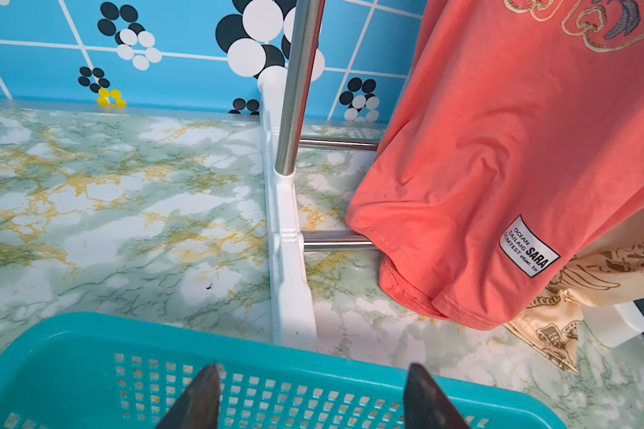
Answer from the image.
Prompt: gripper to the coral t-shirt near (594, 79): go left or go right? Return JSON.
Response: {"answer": "right"}

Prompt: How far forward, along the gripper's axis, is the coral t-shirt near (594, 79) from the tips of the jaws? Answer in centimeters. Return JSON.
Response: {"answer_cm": 22.8}

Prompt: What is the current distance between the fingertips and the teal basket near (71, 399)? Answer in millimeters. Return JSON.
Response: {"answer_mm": 214}

